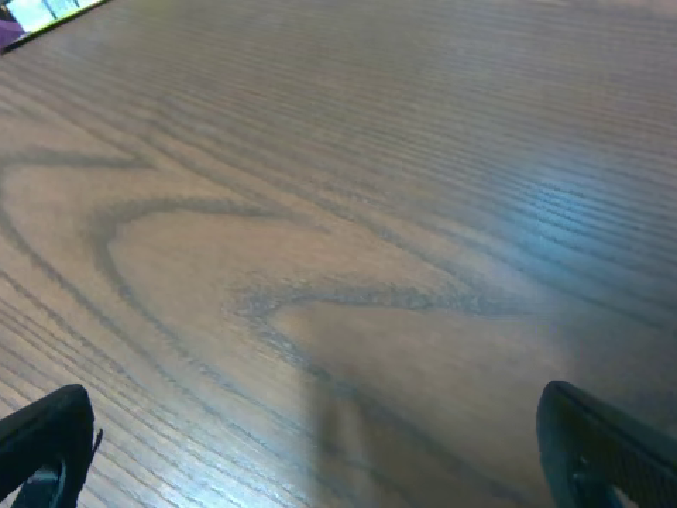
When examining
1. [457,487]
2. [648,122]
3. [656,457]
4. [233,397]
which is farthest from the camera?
[648,122]

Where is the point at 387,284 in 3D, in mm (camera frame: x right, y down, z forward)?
(20, 13, 196)

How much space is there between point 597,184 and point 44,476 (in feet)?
0.72

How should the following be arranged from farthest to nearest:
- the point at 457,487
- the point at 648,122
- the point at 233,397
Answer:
the point at 648,122
the point at 233,397
the point at 457,487

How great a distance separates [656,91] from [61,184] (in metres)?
0.31

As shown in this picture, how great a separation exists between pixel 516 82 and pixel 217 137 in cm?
15.8

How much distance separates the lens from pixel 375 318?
0.623 feet

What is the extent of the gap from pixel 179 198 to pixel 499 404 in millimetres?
173

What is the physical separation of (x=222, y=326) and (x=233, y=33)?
192 mm

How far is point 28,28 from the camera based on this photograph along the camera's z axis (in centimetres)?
30.1

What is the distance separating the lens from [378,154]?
227 millimetres

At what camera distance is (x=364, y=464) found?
0.544 feet

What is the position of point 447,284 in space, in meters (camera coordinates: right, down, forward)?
(0.045, 0.013, 0.193)

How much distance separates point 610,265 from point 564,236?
2.0 cm

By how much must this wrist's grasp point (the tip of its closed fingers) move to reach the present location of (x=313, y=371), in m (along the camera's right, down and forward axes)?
(-0.003, 0.013, 0.088)

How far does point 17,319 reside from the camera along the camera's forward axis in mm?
208

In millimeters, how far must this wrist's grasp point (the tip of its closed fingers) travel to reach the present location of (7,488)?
54

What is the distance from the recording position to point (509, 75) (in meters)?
0.24

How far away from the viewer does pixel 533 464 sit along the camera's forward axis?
0.16 meters

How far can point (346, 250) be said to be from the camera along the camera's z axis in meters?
0.20

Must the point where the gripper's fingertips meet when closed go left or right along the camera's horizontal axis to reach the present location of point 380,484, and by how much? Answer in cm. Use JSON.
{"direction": "right", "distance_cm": 2.1}

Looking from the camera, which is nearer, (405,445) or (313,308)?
(405,445)

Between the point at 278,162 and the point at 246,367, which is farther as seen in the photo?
the point at 278,162

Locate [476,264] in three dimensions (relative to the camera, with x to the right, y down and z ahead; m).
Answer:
(0.057, 0.004, 0.196)

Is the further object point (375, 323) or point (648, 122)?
point (648, 122)

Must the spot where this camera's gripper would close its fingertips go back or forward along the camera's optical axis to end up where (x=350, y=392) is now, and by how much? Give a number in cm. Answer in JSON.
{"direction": "forward", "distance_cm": 8.3}

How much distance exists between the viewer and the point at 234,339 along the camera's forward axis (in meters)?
0.19
